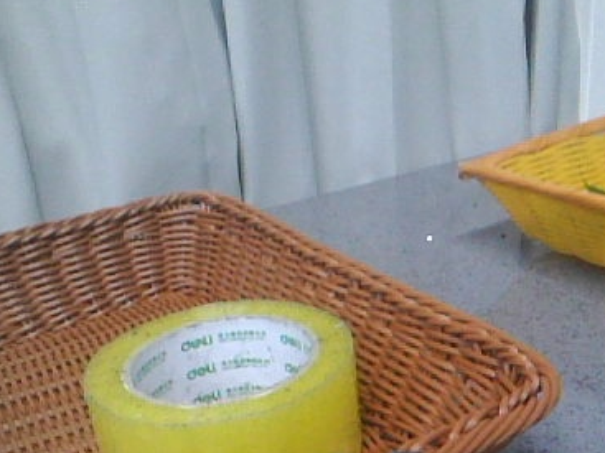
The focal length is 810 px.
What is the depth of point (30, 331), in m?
0.487
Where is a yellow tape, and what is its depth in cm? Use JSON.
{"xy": [188, 379], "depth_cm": 36.6}
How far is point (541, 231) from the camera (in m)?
0.541
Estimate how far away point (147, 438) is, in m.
0.297
